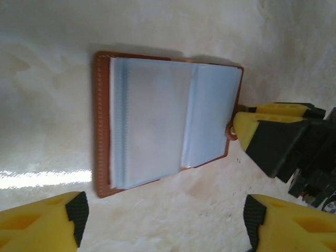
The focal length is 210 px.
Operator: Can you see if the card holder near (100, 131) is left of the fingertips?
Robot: Yes.
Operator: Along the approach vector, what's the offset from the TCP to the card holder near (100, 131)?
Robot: ~56mm.
